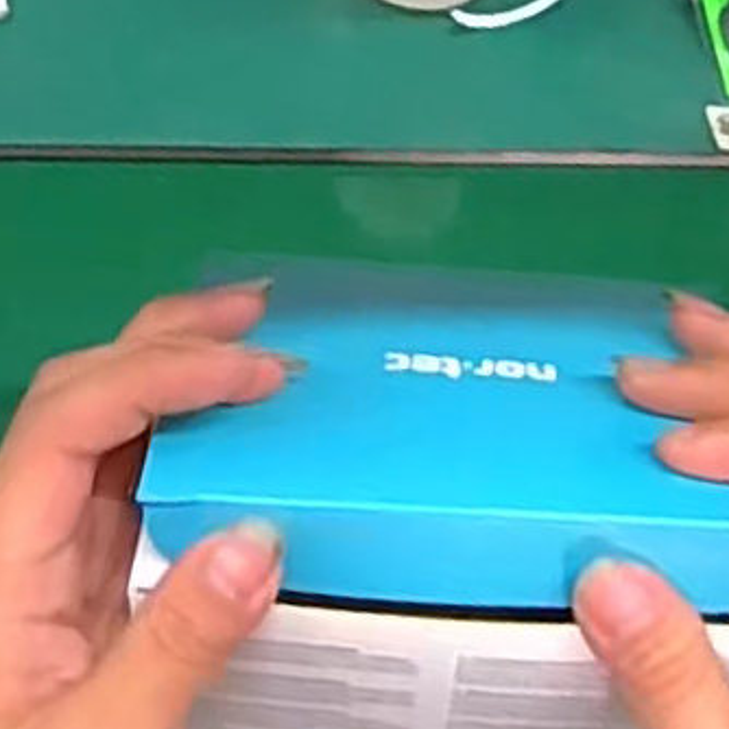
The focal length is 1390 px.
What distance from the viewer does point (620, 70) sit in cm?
87.8

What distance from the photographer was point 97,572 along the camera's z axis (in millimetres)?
343

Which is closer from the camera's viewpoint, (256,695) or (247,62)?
(256,695)

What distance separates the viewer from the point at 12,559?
0.990ft

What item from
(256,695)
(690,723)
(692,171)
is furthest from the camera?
(692,171)

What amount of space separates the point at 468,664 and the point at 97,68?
1.998 ft

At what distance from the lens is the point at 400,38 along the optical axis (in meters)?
0.890

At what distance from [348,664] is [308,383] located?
68 mm

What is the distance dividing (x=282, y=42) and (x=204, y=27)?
0.052 m

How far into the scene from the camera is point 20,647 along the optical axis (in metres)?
0.303

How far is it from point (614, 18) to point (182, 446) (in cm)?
67.2

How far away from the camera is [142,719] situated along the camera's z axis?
0.978ft

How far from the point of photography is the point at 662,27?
2.972ft

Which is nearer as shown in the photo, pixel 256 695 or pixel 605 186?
pixel 256 695

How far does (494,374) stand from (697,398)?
0.170 feet

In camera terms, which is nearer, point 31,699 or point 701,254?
point 31,699

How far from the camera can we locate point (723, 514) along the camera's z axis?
308 millimetres

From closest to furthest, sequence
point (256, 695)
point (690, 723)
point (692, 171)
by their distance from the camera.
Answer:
point (690, 723)
point (256, 695)
point (692, 171)

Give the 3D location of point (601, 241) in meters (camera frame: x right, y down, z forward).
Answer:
(0.150, -0.078, 0.877)

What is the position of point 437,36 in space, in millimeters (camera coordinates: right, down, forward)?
(47, -212, 891)

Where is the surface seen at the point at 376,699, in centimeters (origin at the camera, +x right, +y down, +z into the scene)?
(0.3, 8.2, 34.3)

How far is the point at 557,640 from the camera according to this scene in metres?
0.322

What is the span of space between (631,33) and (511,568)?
659 millimetres
